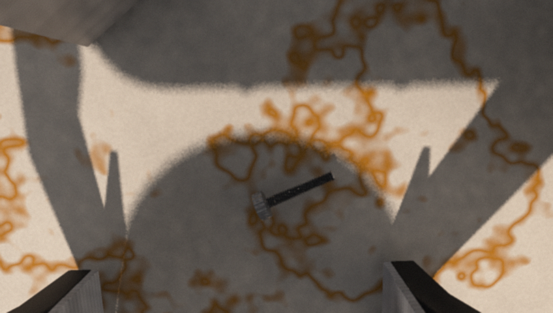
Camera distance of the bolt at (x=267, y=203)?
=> ~8.8 centimeters.
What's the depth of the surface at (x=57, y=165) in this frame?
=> ~9.2 centimeters.
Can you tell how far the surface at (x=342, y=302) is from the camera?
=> ~9.8 centimeters.
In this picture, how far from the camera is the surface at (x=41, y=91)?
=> ~8.9 centimeters.
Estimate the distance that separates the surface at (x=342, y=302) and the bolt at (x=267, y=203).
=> ~3.7 centimeters.
